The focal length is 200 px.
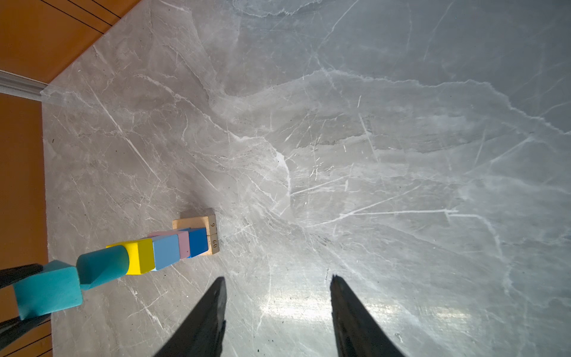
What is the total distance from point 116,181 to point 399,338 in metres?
0.51

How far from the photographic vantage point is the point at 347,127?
0.704ft

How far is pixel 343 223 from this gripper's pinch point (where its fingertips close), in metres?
0.14

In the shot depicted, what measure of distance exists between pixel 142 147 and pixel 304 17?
0.33 metres

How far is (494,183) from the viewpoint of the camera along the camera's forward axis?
0.539 feet

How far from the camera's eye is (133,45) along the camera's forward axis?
0.39 metres

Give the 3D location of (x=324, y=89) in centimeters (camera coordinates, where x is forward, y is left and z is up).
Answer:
(22.6, -5.1, 8.9)

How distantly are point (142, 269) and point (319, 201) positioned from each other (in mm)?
193

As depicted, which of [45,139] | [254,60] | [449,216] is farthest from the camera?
[45,139]

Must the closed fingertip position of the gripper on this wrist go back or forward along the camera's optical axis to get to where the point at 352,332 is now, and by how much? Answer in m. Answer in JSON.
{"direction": "back", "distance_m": 0.025}

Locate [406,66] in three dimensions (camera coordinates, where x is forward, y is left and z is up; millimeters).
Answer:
(192, -123, 96)

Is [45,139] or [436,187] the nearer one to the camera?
[436,187]

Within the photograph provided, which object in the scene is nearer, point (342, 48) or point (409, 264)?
point (409, 264)

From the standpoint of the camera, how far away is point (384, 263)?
7.77 inches

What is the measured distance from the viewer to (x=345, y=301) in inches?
2.97

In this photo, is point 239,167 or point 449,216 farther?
point 239,167

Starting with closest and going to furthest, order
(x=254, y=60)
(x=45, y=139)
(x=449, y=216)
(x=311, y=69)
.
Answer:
1. (x=449, y=216)
2. (x=311, y=69)
3. (x=254, y=60)
4. (x=45, y=139)

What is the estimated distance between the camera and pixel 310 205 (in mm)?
230

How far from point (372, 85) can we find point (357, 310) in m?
0.20

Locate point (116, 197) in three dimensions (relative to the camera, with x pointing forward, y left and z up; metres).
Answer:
(0.403, 0.327, -0.045)

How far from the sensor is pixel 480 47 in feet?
0.56

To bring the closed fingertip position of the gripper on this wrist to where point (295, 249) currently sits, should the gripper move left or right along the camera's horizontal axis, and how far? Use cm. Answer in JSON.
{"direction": "right", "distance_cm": 2.0}

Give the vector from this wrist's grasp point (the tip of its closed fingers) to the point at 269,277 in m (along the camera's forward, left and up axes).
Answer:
(0.158, 0.011, -0.073)

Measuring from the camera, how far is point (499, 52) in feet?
0.54

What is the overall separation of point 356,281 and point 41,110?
3.035 feet

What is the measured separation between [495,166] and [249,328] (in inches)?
12.18

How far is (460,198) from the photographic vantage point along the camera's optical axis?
0.17 meters
